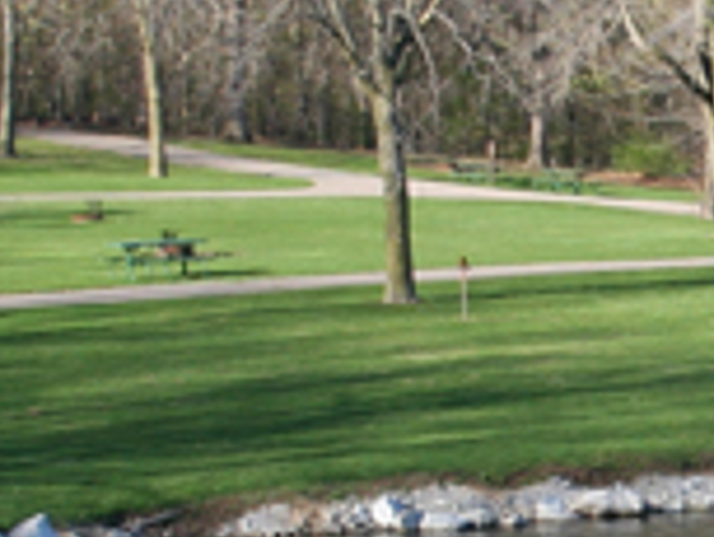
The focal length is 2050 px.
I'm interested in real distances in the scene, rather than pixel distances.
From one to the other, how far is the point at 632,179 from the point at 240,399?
46.1 meters

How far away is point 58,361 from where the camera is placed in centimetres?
2607

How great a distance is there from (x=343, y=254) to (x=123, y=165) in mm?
20888

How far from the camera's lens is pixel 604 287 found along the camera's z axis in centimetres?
3320

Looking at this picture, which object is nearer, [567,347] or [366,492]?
[366,492]

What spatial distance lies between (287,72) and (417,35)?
50804 millimetres

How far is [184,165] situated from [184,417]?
1488 inches

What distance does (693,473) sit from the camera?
19.2 metres

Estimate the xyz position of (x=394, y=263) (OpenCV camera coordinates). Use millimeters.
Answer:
(566, -68, 30382)

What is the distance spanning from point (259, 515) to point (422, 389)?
17.3 feet

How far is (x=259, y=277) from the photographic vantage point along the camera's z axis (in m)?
35.0

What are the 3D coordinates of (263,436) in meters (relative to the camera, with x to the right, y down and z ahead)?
(-0.85, 1.64, 21.15)

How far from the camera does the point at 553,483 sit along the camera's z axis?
18.9 meters

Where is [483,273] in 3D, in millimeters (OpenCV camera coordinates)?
(2138, 87, 35654)

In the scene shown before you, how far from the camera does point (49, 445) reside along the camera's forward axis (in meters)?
21.1

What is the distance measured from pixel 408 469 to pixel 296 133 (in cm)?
6376

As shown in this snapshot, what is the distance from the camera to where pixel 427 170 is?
65195 millimetres

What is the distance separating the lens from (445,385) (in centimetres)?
2369

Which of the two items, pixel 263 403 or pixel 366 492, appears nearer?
pixel 366 492

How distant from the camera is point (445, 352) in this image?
1031 inches
